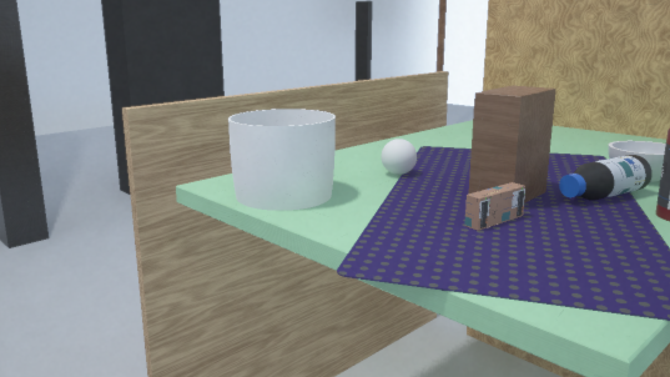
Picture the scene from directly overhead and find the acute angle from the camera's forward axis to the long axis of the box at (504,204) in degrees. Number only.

52

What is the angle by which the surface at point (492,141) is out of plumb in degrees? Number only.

0

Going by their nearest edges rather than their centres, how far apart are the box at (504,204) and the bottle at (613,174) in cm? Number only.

8.6

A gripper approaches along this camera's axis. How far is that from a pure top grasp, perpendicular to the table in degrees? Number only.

74

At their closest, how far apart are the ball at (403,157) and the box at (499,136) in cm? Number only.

12.4

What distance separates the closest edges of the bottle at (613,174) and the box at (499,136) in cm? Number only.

2.9

